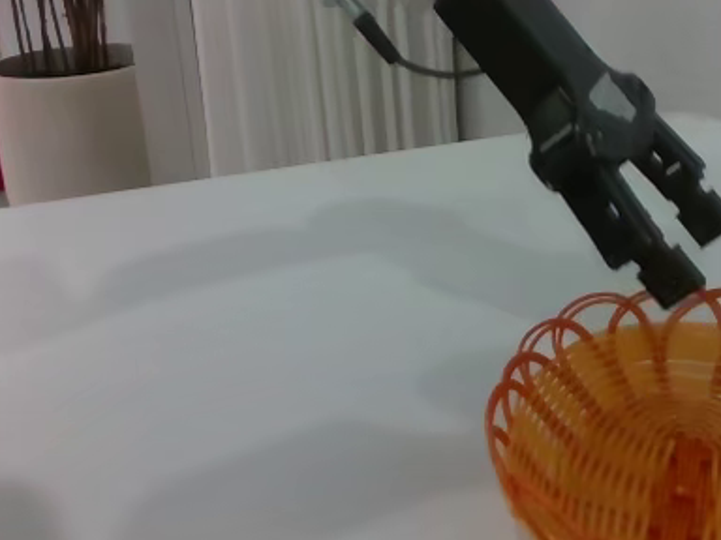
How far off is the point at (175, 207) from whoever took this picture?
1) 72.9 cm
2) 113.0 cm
1) 72.9 cm
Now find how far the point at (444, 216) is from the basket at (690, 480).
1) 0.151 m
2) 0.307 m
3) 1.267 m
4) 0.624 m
2) 0.307 m
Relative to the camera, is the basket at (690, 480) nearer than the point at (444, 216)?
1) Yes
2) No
1) Yes
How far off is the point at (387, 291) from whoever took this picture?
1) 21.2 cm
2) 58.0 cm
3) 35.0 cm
2) 58.0 cm
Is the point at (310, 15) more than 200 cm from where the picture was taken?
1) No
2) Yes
1) No
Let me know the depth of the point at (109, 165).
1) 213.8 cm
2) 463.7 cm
1) 213.8 cm
